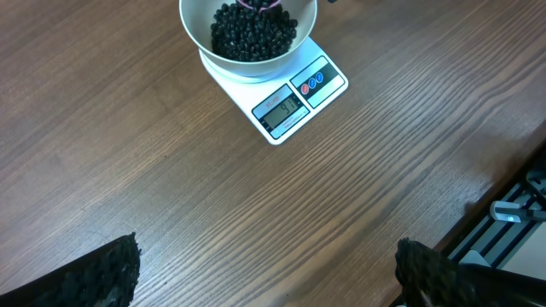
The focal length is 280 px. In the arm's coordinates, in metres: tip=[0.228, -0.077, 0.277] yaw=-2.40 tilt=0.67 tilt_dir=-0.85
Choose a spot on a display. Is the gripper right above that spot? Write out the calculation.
Display: pixel (287, 107)
Spot straight below the gripper: (270, 224)
Offset right in the image ≈ 0.023 m
Offset up in the image ≈ 0.164 m
Image right, in the arm's axes = (cos(yaw), sin(yaw)) = (cos(-2.40), sin(-2.40)) = (-0.737, -0.675)
Image up, in the arm's axes = (-sin(yaw), cos(yaw)) = (0.675, -0.737)
Move = offset right × image right + offset up × image up = 0.023 × (-0.737, -0.675) + 0.164 × (0.675, -0.737) = (0.094, -0.136) m
New position = tip + move = (0.228, -0.077) + (0.094, -0.136) = (0.322, -0.213) m
Distance to move = √(0.094² + (-0.136)²) = 0.165 m
Lined up (within 0.02 m)? 0.165 ≥ 0.02, so no
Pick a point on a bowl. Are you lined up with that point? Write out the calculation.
Bowl: pixel (249, 68)
Spot straight below the gripper: (270, 224)
Offset right in the image ≈ -0.028 m
Offset up in the image ≈ 0.188 m
Image right, in the arm's axes = (cos(yaw), sin(yaw)) = (cos(-2.40), sin(-2.40)) = (-0.737, -0.675)
Image up, in the arm's axes = (-sin(yaw), cos(yaw)) = (0.675, -0.737)
Move = offset right × image right + offset up × image up = -0.028 × (-0.737, -0.675) + 0.188 × (0.675, -0.737) = (0.148, -0.120) m
New position = tip + move = (0.228, -0.077) + (0.148, -0.120) = (0.376, -0.197) m
Distance to move = √(0.148² + (-0.120)²) = 0.191 m
Lined up (within 0.02 m)? 0.191 ≥ 0.02, so no
